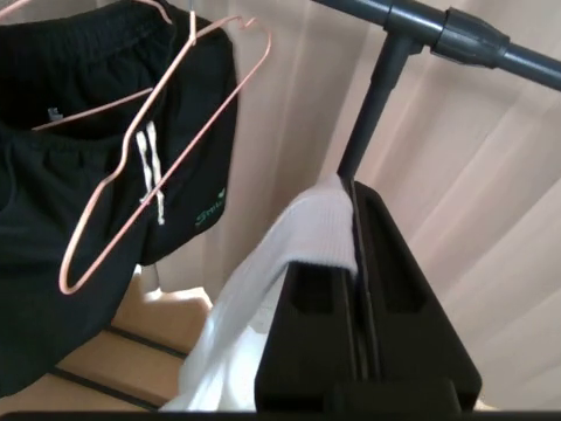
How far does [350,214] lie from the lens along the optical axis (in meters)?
0.106

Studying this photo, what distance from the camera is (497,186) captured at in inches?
24.93

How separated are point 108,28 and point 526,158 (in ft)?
2.024

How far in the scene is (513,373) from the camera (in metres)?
1.043

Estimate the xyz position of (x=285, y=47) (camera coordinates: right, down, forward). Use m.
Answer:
(0.009, -0.258, 0.602)

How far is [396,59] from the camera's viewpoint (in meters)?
0.294

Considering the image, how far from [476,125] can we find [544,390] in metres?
0.925

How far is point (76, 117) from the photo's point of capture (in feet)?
1.597

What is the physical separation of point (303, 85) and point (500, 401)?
1.231m

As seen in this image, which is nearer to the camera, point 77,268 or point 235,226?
point 77,268

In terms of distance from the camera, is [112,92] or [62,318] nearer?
[112,92]

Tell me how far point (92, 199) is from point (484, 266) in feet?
2.444

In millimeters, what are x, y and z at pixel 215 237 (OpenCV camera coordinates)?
(-173, 74, 1056)

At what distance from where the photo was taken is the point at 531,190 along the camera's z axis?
61.2 centimetres

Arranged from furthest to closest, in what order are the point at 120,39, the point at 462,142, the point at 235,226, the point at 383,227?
1. the point at 235,226
2. the point at 462,142
3. the point at 120,39
4. the point at 383,227

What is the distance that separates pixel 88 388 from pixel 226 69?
101.9 centimetres

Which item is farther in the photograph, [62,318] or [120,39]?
[62,318]

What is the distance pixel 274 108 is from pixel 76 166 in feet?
1.119

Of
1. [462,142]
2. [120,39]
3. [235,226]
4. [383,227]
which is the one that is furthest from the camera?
[235,226]

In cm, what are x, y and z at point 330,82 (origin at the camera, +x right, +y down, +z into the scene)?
(8.2, -20.9, 61.5)

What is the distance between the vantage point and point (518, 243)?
0.704 m

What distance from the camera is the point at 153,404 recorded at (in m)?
1.126

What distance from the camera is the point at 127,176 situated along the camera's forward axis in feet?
1.846
